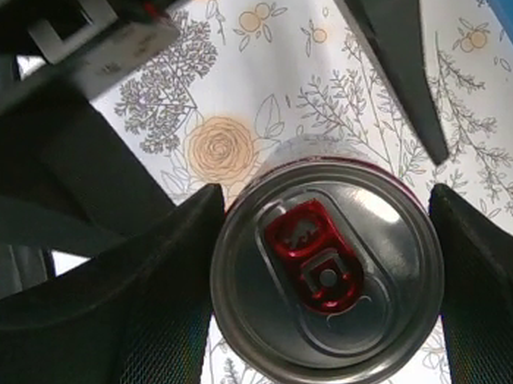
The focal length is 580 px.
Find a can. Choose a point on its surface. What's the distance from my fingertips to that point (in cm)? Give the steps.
Where the fingertips would meet: at (327, 196), depth ≈ 14.9 cm
Can: at (327, 283), depth ≈ 12.4 cm
Ahead = object depth − fingertip depth = 12.4 − 14.9 = -2.5 cm
Right of the fingertips ≈ 0.0 cm
Down from the fingertips ≈ 1.6 cm
Straight-line distance = √(ahead² + right² + down²) = √((-2.5)² + 0.0² + 1.6²) = 3.0 cm
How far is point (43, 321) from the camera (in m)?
0.06
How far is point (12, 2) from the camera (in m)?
0.12
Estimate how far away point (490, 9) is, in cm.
34.1
